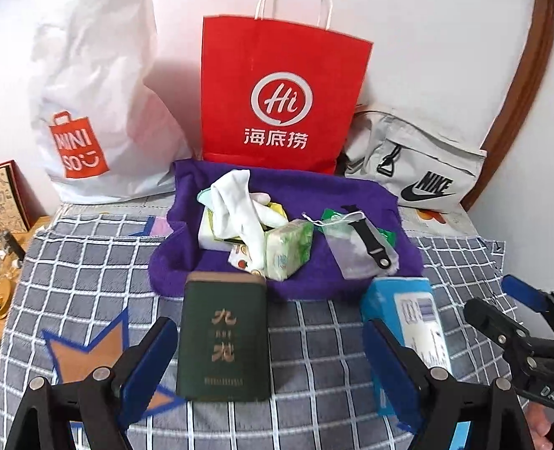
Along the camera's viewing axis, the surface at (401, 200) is 18.1 in out.
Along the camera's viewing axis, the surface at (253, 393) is 6.7 in out.
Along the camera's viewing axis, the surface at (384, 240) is 13.9 in out.
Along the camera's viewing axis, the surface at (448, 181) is 16.9 in out.
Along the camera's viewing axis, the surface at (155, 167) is 13.1 in out.
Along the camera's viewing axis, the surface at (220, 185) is 10.9 in out.
